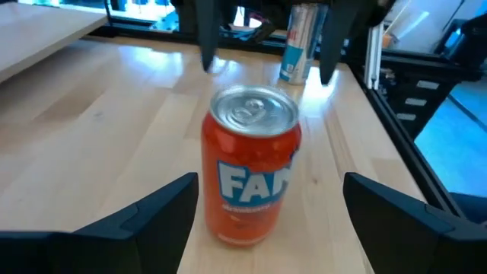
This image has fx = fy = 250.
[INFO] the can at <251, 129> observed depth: 13 cm
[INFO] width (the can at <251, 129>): 5 cm
